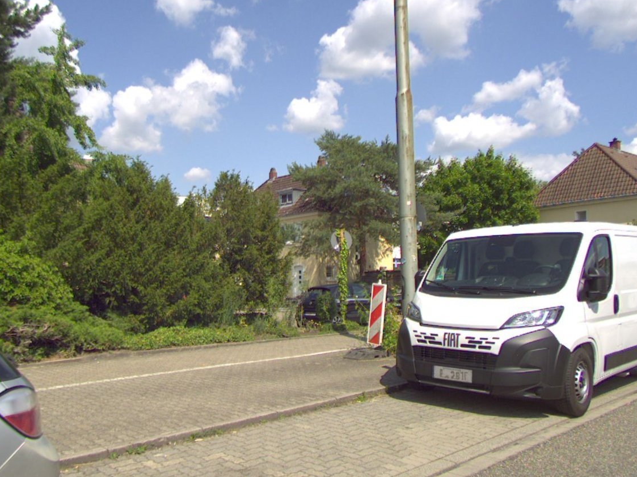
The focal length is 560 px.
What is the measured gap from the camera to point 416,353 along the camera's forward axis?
22.5 ft

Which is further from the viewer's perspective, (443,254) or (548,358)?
(443,254)

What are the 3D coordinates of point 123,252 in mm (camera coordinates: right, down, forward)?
(-4289, 279, 11953)

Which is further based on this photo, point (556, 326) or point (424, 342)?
point (424, 342)

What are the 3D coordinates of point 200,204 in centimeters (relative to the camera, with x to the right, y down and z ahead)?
(-340, -96, 1590)

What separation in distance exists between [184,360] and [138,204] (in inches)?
199

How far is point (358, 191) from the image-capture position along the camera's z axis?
3357 cm

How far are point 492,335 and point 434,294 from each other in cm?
107

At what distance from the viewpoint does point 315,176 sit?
36044 mm

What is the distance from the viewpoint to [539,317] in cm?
656

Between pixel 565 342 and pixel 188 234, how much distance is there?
10.4 metres

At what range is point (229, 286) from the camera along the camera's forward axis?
46.7ft

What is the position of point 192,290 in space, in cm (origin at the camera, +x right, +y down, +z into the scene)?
(-297, 117, 1296)

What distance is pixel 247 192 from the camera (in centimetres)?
1546

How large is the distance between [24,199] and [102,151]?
5631 mm

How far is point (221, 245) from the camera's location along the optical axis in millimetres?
15061

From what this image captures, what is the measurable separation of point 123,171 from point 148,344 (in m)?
4.97

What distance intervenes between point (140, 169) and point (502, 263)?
28.7ft

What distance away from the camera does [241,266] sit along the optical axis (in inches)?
593

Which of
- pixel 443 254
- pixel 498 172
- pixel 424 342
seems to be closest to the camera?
pixel 424 342

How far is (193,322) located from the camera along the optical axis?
13420 mm

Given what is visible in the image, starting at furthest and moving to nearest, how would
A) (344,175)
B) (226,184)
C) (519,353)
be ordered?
1. (344,175)
2. (226,184)
3. (519,353)

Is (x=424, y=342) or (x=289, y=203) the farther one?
(x=289, y=203)
